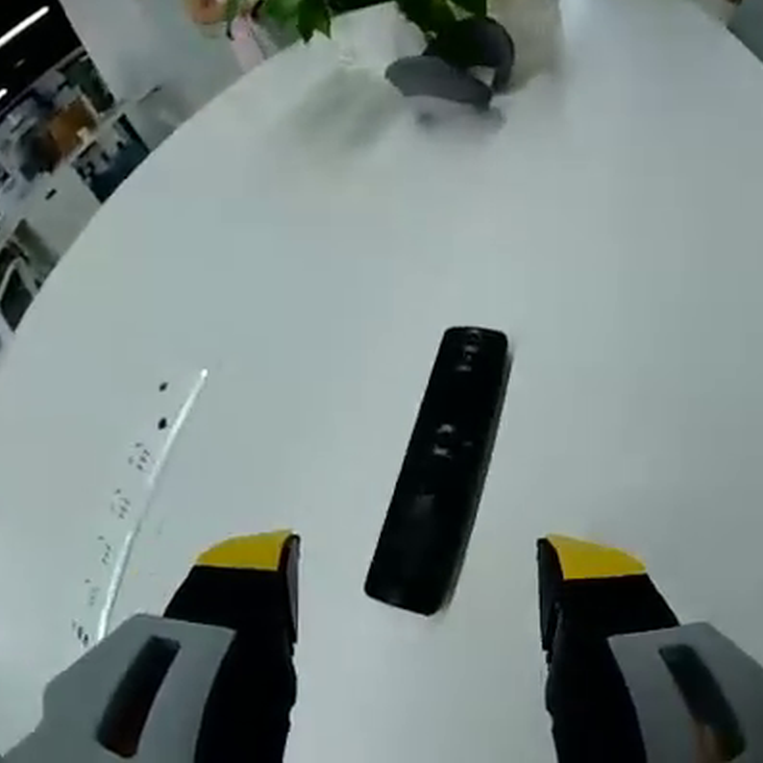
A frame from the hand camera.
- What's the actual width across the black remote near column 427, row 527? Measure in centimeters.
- Around 4.2 centimeters
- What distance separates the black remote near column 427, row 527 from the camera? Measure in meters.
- Around 0.178 meters
